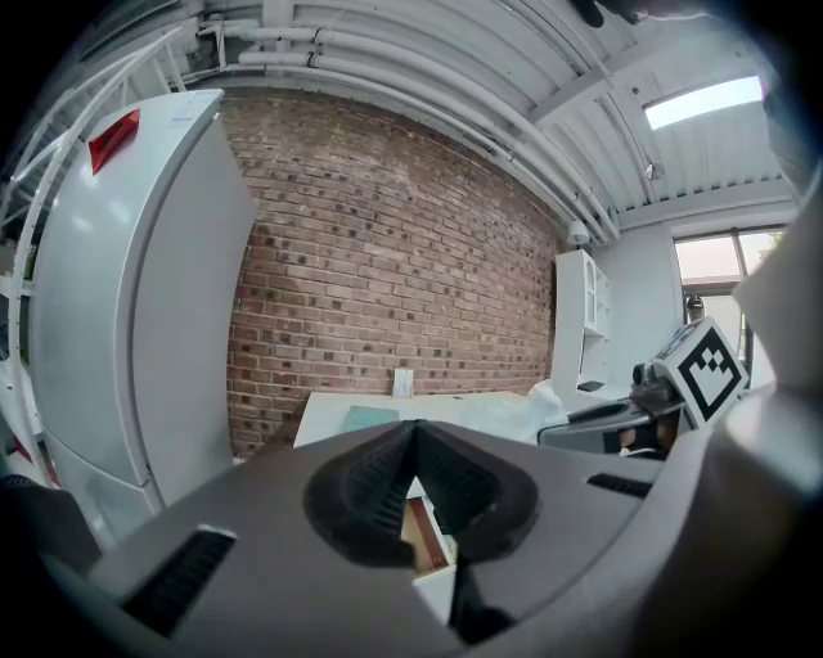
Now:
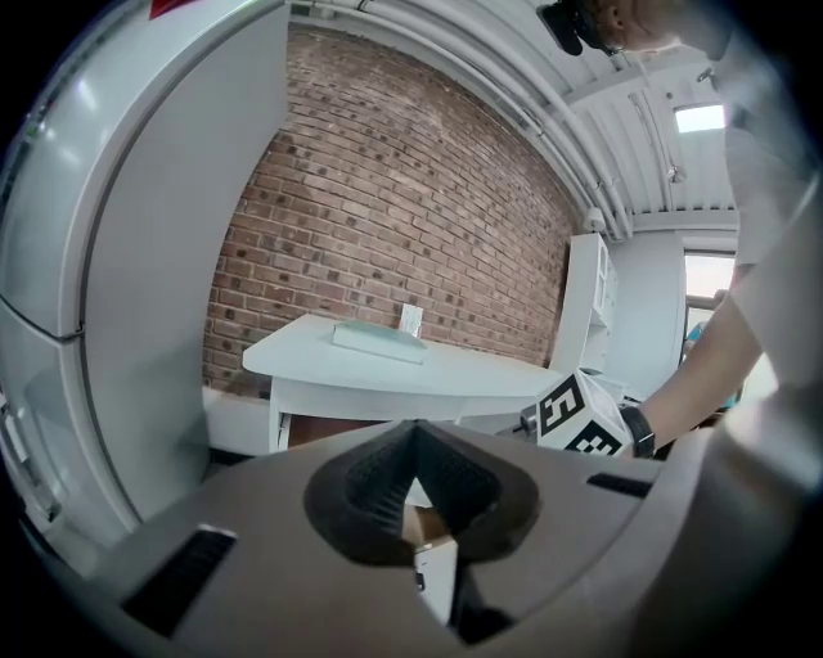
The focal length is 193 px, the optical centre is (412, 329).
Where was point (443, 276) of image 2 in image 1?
[429, 335]
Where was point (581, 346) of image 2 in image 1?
[578, 363]
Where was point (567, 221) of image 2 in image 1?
[551, 239]
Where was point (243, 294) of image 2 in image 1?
[255, 383]
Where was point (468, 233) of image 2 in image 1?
[448, 286]
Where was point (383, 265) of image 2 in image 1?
[372, 338]
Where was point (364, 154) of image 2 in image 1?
[338, 233]
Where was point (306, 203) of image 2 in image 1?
[294, 294]
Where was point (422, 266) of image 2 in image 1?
[408, 330]
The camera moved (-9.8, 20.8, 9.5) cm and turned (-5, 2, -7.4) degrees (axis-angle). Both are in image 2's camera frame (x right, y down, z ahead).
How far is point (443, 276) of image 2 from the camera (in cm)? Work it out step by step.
In image 1: (429, 335)
Lens distortion: small
Corrected for the turn = (429, 335) rotated by (5, -2, 7.4) degrees = (422, 320)
Parallax in y = 320 − 276 = 44 px
Pixels from centre = 320 − 329 = -9 px
Depth = (focal length × move down − pixels from centre × move ahead) / parallax = (193 × 20.8 − (-9) × 9.5) / 44 = (4014.4 − (-85.5)) / 44 = 4099.9 / 44 = 93.2 cm
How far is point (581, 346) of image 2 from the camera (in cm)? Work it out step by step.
In image 1: (578, 363)
Lens distortion: too large to triangulate
Depth by eye ≈ 120.7 cm
